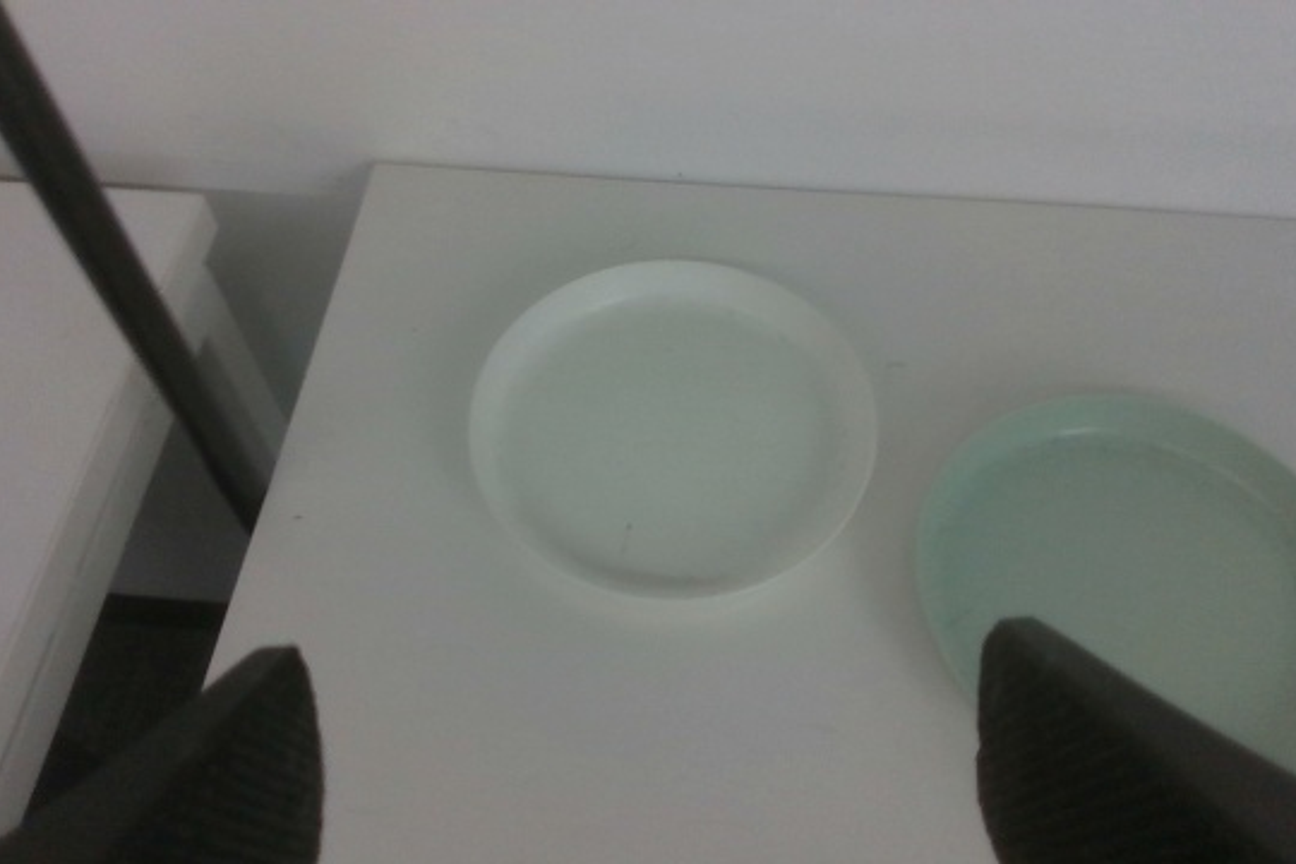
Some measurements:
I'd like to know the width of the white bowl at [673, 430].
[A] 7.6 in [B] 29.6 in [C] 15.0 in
A
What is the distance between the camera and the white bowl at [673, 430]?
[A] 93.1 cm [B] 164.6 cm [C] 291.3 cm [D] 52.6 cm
D
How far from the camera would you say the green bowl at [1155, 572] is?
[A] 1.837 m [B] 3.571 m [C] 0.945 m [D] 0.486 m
D
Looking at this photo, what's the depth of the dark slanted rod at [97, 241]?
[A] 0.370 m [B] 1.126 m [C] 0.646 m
A
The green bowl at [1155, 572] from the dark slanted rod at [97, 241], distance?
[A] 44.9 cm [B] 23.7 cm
A
